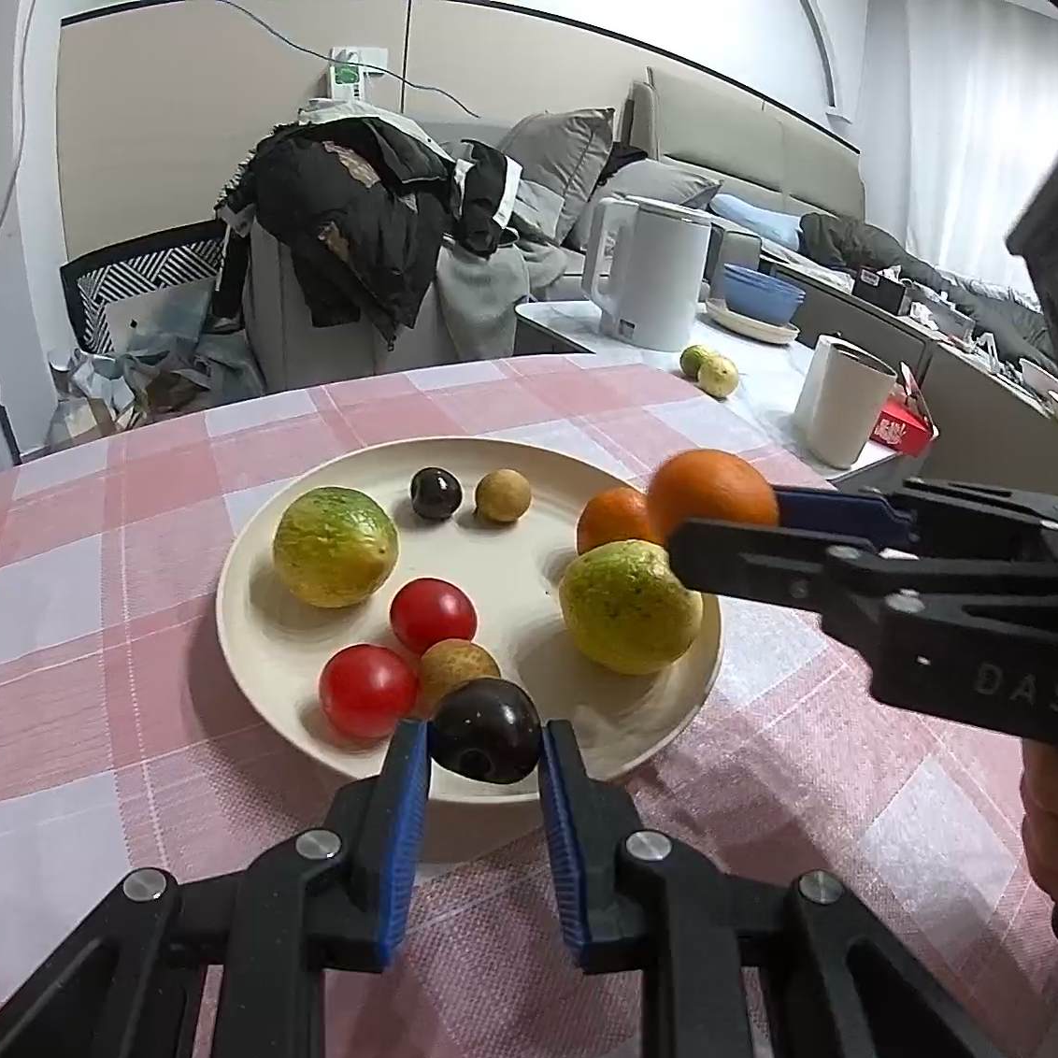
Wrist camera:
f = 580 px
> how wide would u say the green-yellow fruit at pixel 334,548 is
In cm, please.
4.9
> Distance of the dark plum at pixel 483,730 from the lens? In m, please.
0.125
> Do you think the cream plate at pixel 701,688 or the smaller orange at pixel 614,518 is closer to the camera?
cream plate
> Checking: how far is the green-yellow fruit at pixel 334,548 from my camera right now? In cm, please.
21.0
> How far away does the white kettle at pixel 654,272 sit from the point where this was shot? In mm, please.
704
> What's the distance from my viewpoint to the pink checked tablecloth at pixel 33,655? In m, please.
0.210
